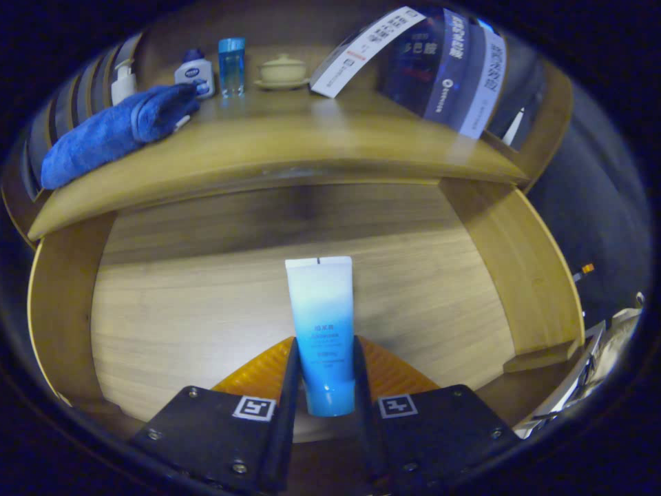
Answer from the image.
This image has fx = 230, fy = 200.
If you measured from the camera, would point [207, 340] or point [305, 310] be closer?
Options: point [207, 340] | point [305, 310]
point [305, 310]

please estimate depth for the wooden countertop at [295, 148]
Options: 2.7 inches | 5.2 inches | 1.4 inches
5.2 inches

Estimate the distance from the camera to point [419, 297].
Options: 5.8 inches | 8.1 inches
8.1 inches

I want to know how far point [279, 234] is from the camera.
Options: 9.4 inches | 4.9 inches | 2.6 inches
9.4 inches

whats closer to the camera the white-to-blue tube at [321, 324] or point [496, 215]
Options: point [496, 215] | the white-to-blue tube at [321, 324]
the white-to-blue tube at [321, 324]

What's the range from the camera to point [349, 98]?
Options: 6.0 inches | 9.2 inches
9.2 inches

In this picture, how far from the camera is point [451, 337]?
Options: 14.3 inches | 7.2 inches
7.2 inches

